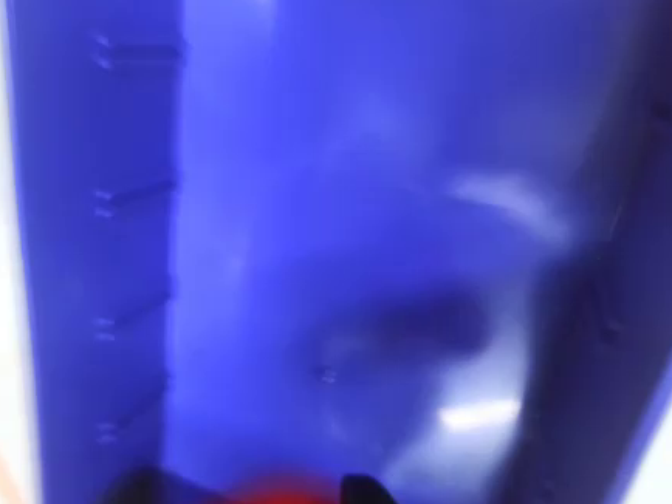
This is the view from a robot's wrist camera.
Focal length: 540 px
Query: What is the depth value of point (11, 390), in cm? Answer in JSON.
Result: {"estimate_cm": 19.9}
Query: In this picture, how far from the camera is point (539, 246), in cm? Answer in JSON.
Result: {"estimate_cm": 13.9}
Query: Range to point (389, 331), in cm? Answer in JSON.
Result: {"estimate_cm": 15.1}
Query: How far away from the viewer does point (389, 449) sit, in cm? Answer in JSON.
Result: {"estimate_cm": 15.4}
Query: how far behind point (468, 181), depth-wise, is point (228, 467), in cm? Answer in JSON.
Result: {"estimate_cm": 2.9}
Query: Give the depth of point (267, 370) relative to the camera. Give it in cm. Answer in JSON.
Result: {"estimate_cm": 16.2}
